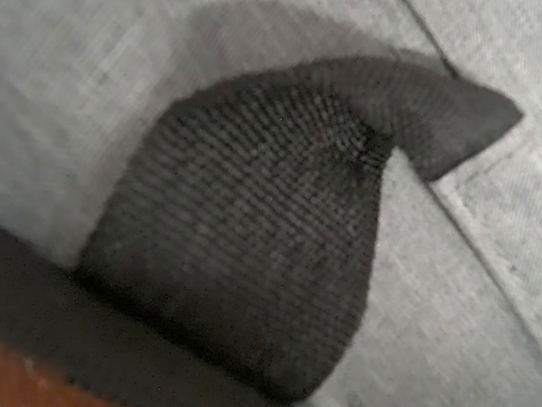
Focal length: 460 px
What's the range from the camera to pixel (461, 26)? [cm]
roughly 7.6 centimeters
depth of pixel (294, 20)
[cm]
roughly 7.1 centimeters
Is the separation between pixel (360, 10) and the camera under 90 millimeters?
yes
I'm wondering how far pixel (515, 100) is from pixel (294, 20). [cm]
roughly 4.5 centimeters
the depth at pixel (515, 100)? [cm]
roughly 8.0 centimeters
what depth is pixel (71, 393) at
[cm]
roughly 9.9 centimeters
